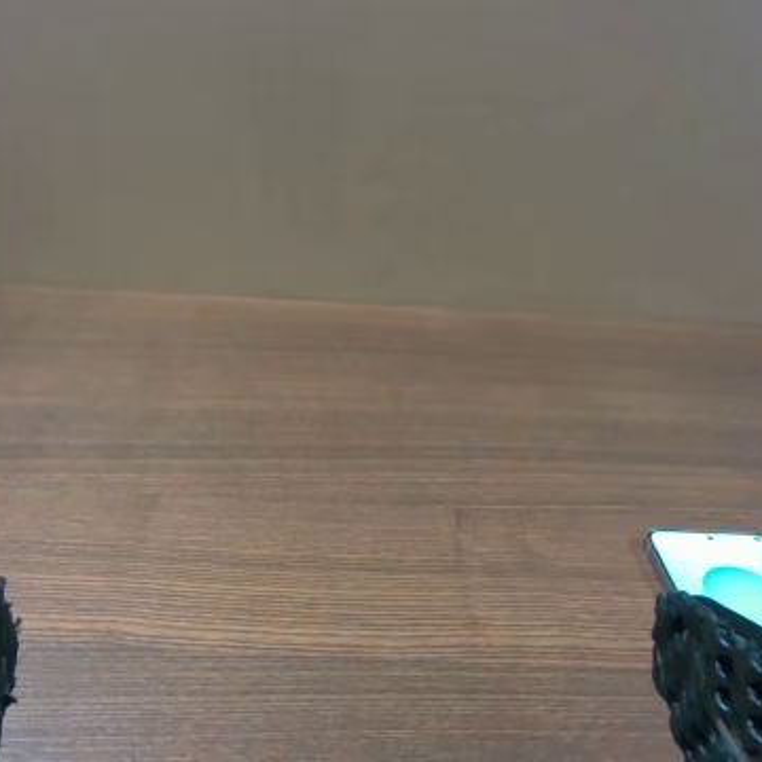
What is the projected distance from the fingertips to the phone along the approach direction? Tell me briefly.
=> 20.1 cm along the approach axis.
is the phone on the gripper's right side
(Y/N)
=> Y
